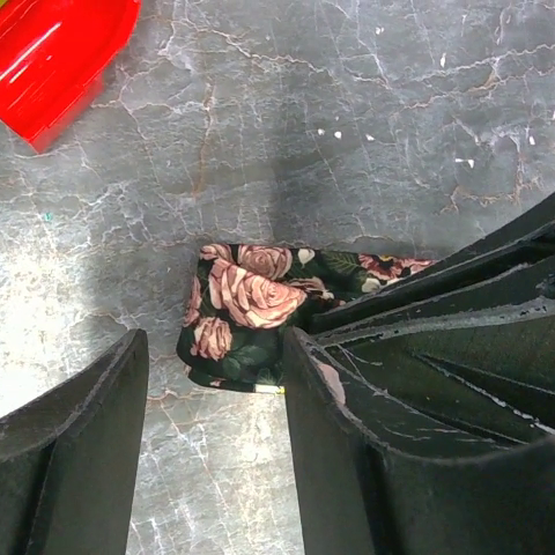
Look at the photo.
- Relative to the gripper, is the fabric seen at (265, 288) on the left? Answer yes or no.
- No
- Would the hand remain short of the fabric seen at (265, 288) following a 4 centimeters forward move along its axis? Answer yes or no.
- No
